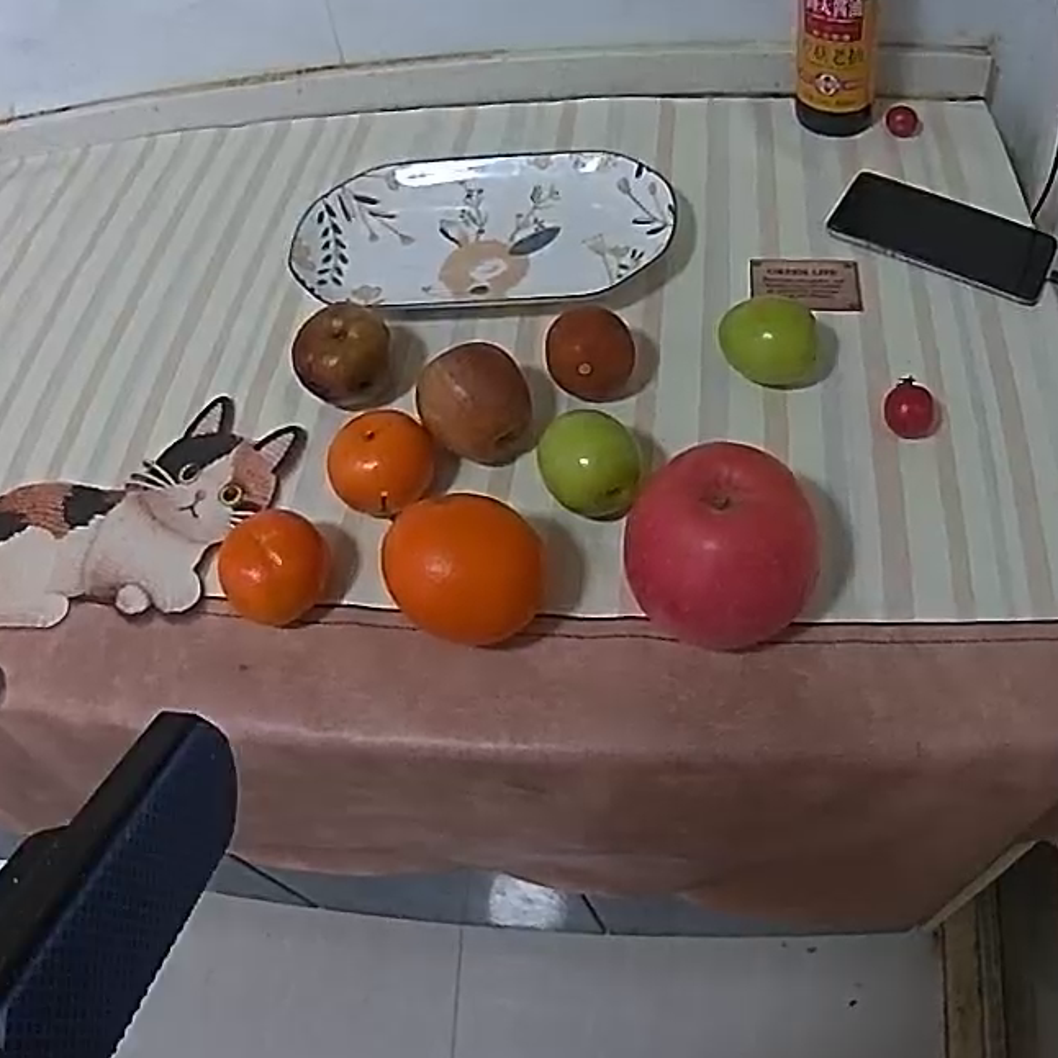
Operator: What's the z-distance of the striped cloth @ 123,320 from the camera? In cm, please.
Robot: 69.5 centimetres
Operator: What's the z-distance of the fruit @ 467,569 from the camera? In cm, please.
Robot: 48.7 centimetres
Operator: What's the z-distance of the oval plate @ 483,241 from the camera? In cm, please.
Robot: 70.5 centimetres
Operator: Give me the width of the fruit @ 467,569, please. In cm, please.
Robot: 8.3 centimetres
